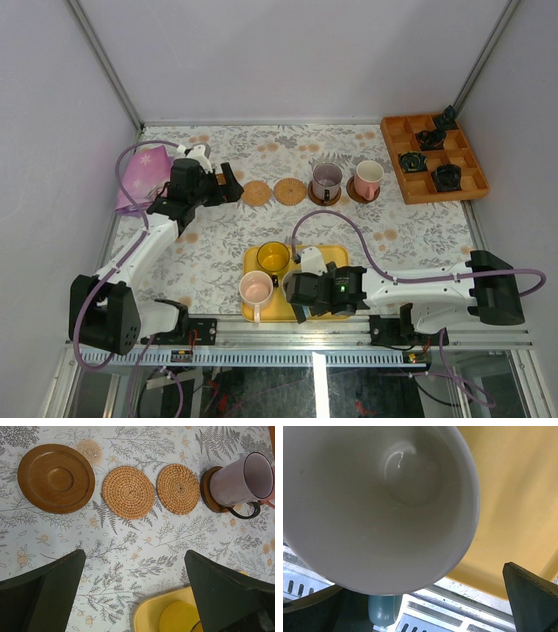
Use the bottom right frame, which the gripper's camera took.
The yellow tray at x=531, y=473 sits 103 millimeters from the gripper's fingertips.
